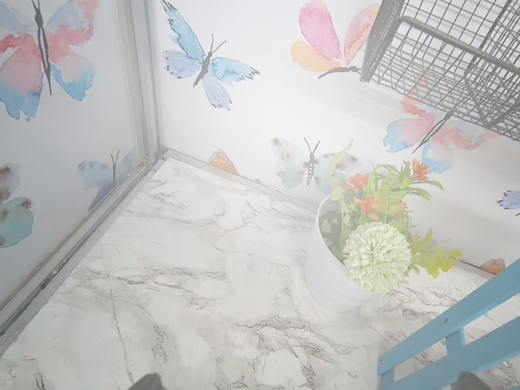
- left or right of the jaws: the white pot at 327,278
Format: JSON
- {"answer": "right"}
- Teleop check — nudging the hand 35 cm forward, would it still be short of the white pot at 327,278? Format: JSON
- {"answer": false}
